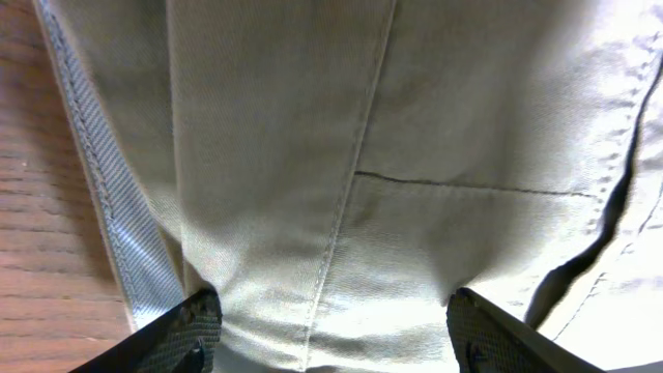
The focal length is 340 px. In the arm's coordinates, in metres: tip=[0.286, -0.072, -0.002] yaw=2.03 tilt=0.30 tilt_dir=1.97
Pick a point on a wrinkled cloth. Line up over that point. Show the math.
Wrinkled cloth: at (374, 144)
Going straight down, the gripper lands at: (329, 304)
Error right in the image ~ 0.011 m
Error up in the image ~ 0.047 m
Image right, in the arm's axes = (cos(yaw), sin(yaw)) = (cos(2.03), sin(2.03)) = (-0.443, 0.896)
Image up, in the arm's axes = (-sin(yaw), cos(yaw)) = (-0.896, -0.443)
Move = error right * image right + error up * image up = 0.011 * (-0.443, 0.896) + 0.047 * (-0.896, -0.443) = (-0.047, -0.011) m
Goal = tip + move = (0.286, -0.072) + (-0.047, -0.011) = (0.239, -0.083) m
Length of the move = sqrt((-0.047)**2 + (-0.011)**2) = 0.048 m
Lined up before moving (within 0.02 m)? 0.048 >= 0.02, so no
